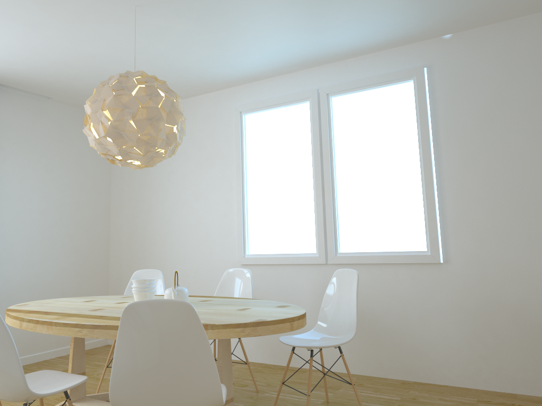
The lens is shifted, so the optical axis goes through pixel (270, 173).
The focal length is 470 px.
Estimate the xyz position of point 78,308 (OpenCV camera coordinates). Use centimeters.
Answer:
(-119, 84, 289)

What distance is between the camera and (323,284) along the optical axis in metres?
4.09

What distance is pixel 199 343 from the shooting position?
5.64ft

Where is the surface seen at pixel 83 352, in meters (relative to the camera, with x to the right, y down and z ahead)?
(-1.28, 1.22, 3.19)

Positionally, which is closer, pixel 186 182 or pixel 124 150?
pixel 124 150

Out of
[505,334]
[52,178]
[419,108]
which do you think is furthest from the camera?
[52,178]

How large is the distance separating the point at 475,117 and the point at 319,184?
137cm

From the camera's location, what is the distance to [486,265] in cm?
344

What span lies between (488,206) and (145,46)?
2940 mm

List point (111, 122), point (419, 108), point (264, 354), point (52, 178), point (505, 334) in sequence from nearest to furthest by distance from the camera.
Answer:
point (111, 122) → point (505, 334) → point (419, 108) → point (264, 354) → point (52, 178)

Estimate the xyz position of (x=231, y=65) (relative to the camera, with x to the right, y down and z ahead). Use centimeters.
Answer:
(-36, -98, 427)

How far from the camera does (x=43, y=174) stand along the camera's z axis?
16.2 feet

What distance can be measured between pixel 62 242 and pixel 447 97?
13.4 feet

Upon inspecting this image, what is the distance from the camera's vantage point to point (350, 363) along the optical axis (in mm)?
3886

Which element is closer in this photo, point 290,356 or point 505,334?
point 290,356

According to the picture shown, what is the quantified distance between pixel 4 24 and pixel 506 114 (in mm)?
3711

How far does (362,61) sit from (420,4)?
3.00 feet

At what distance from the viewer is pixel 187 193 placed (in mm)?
5018

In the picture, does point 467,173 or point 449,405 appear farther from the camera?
point 467,173

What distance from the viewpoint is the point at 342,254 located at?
3997mm

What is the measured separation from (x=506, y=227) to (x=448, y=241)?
426 millimetres

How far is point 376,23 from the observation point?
139 inches

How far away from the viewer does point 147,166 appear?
9.93 ft
